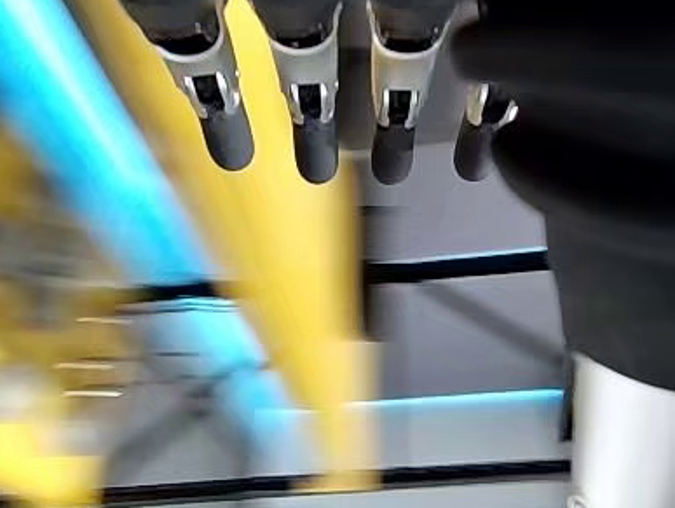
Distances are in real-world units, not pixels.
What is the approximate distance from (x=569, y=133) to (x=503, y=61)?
0.011m

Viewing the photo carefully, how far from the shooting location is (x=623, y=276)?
0.194 feet

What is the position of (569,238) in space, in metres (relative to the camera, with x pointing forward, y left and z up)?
(0.063, -0.029, 0.002)

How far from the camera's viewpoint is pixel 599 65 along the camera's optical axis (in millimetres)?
50

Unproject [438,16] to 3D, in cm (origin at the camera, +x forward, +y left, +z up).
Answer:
(12.5, -2.4, 5.5)

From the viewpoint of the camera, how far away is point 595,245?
6.0cm

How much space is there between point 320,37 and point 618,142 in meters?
0.094

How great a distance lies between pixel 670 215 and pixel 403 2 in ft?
0.143

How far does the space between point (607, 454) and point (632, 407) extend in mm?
22

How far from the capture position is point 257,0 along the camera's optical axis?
84mm

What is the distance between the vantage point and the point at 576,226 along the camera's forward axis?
2.37 inches

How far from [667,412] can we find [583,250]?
0.039 m

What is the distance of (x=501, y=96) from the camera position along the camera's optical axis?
117 mm

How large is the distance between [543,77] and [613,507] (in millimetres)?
105

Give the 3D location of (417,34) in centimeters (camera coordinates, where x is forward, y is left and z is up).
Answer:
(13.6, -2.1, 5.5)

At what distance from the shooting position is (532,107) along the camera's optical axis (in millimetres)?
61

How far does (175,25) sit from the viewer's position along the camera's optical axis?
0.104 meters

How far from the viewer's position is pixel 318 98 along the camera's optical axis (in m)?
0.156
